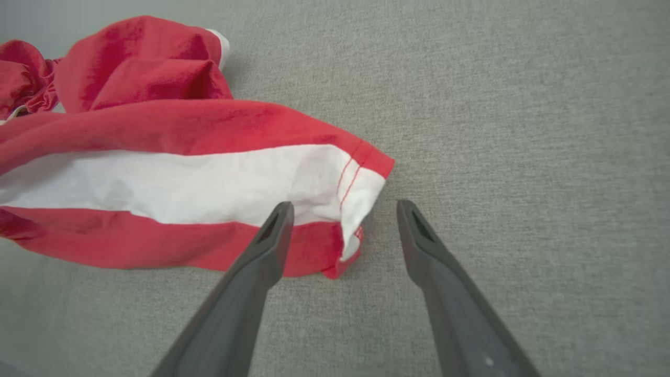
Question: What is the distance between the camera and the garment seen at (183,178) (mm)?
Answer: 133

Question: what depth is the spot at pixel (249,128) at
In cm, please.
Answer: 12.7

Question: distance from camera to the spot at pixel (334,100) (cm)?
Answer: 17.6

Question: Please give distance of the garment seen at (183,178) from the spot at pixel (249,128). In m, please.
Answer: 0.045

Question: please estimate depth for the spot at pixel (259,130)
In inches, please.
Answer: 4.9

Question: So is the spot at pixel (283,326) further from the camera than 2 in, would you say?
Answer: yes

